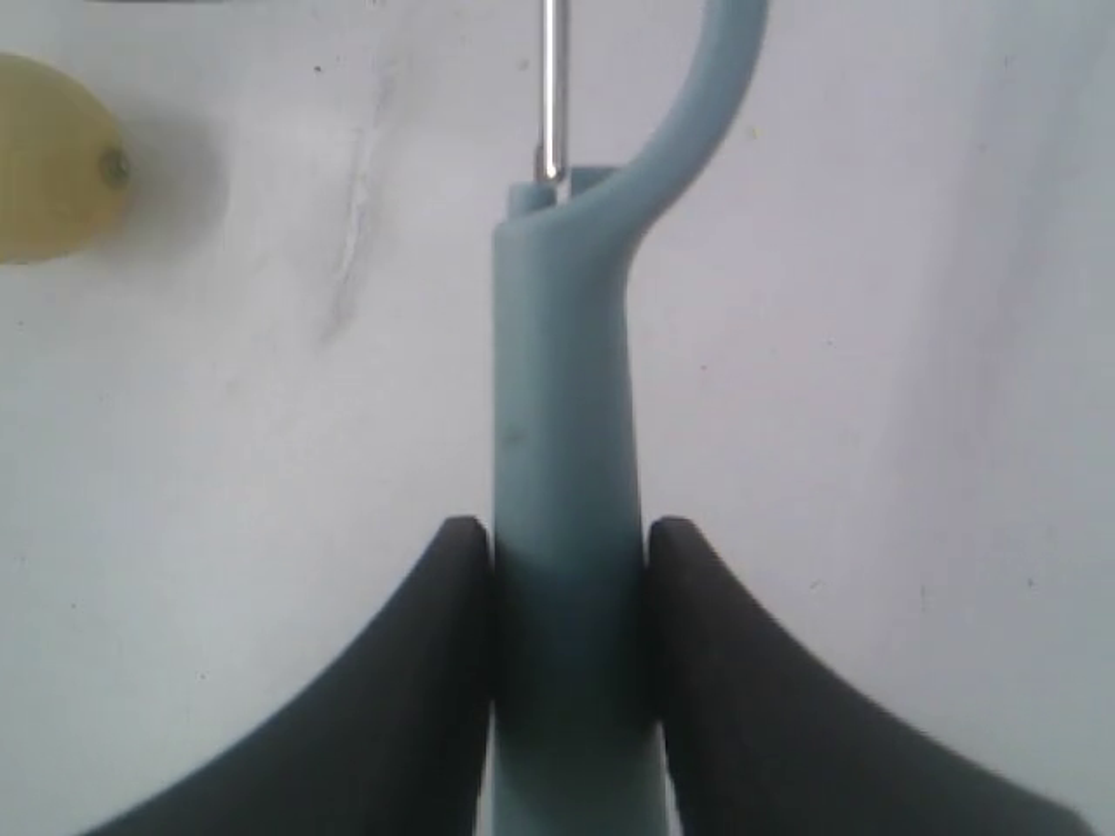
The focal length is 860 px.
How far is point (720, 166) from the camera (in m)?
0.232
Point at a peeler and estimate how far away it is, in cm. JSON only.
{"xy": [563, 401], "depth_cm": 10.9}
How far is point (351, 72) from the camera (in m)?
0.249
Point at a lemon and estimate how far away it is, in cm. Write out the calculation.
Position in the image: (53, 155)
Edges: (67, 75), (67, 255)
Apparent span = 255 - 75 = 180 px
Physical span: about 4.8 cm
Distance from the camera = focal length * physical span / apparent span = 860 * 4.8 / 180 = 22.9 cm
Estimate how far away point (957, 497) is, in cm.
22.6
